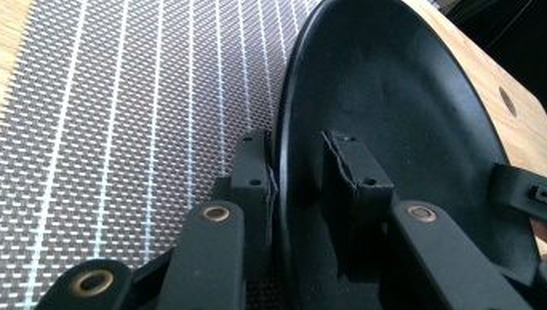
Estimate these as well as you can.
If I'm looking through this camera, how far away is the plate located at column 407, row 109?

0.21 metres

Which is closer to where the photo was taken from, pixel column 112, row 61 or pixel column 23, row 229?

Pixel column 23, row 229

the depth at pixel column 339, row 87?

0.16 metres

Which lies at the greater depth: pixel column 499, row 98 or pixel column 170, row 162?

Pixel column 499, row 98

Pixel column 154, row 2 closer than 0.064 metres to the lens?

No

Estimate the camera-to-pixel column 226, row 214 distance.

0.07 metres

